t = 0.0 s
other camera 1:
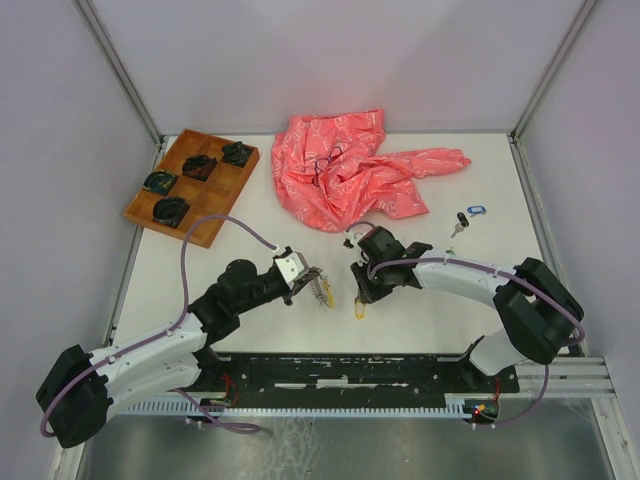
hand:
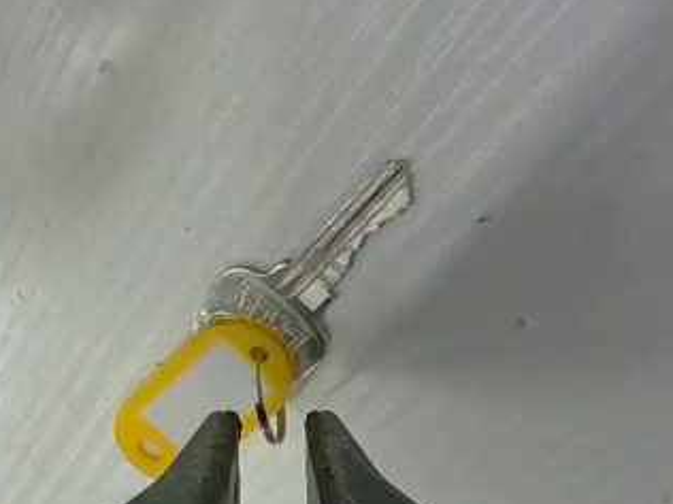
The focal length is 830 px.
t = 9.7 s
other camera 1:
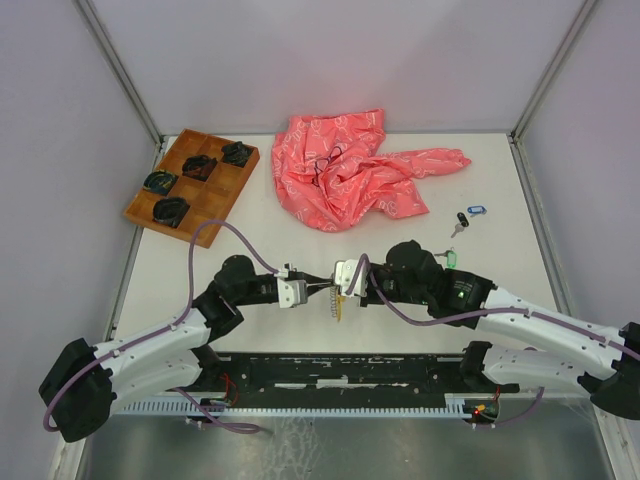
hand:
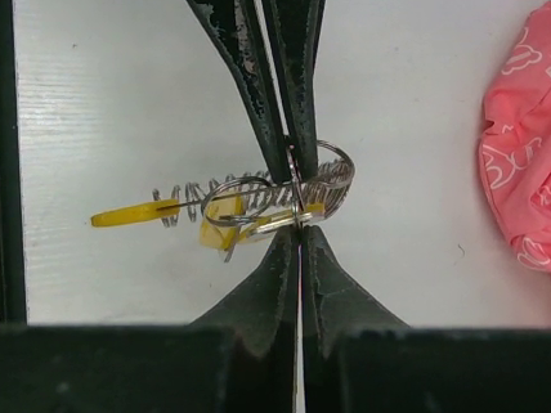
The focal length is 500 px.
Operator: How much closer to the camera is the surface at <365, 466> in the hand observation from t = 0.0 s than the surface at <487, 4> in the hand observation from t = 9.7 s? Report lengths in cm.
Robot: 30.7 centimetres
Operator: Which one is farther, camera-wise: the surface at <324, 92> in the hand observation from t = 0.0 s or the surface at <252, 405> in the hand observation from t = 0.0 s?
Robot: the surface at <252, 405> in the hand observation from t = 0.0 s
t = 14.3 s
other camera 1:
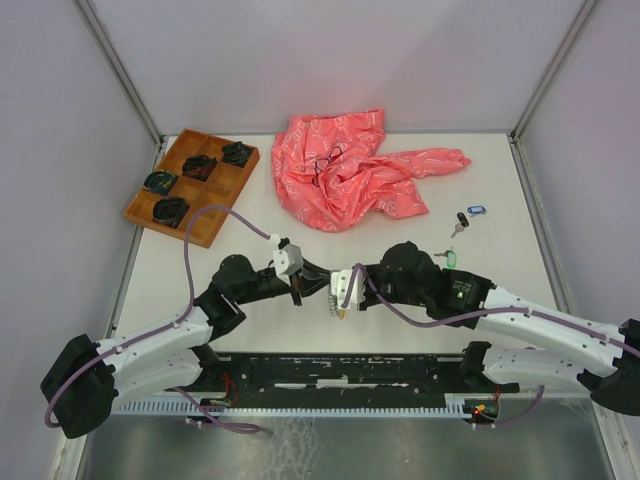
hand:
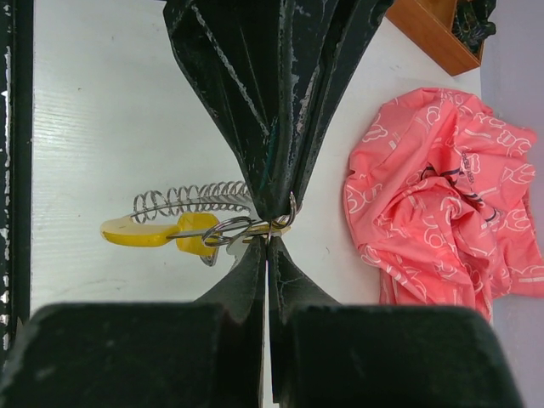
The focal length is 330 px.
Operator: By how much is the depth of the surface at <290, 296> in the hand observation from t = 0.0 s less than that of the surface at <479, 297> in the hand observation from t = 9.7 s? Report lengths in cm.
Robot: 24.0 centimetres
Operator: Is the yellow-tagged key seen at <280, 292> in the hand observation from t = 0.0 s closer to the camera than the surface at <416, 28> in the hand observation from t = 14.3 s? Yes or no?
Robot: yes
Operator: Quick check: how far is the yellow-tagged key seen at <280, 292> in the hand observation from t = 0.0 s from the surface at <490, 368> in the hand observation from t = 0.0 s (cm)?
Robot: around 4.1 centimetres
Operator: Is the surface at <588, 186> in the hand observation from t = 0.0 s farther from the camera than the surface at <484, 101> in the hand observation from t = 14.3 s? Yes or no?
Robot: no
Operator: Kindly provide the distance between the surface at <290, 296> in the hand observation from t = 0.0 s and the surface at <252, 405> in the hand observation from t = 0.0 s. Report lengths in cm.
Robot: around 2.6 centimetres
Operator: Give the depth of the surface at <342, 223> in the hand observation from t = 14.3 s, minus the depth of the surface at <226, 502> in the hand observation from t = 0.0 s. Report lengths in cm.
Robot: 32.8 centimetres
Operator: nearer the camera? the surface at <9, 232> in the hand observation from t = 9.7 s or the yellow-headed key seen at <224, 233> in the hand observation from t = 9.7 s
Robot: the yellow-headed key seen at <224, 233> in the hand observation from t = 9.7 s
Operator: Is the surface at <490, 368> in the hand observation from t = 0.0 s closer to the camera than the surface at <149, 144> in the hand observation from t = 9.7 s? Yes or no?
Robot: yes
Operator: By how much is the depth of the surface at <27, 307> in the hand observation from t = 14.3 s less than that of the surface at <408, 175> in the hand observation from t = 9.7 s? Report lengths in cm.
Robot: 12.1 centimetres
